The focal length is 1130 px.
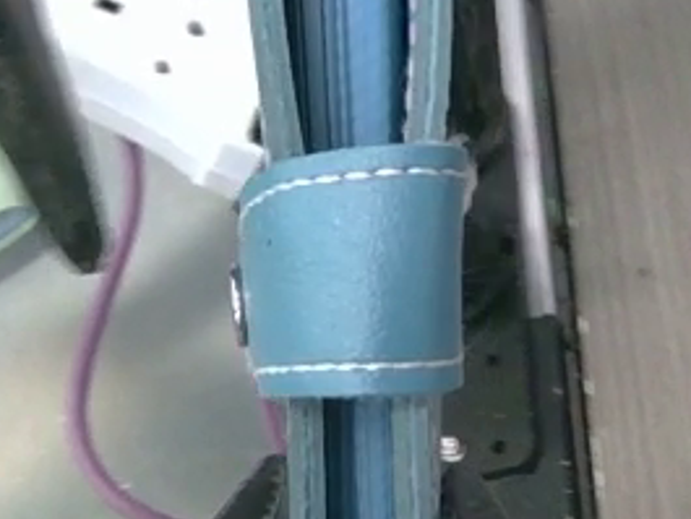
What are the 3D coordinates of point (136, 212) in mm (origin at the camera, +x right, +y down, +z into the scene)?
(-118, -26, 654)

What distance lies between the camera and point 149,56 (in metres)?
0.384

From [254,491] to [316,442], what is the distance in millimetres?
25

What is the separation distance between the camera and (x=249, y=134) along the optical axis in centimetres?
38.8

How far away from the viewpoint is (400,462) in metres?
0.101

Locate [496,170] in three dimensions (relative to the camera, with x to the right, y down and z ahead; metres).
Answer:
(0.071, -0.040, 0.526)

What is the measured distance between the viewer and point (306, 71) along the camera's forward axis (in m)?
0.105

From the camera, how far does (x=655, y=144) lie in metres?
0.495

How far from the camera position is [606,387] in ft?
1.472

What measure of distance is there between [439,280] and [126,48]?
306 millimetres

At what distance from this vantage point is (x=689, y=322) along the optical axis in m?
0.443

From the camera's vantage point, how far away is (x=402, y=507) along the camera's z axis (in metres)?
0.101

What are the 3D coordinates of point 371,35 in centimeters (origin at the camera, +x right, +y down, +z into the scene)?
(0.2, -1.9, 10.1)

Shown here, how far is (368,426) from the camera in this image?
10.3 cm
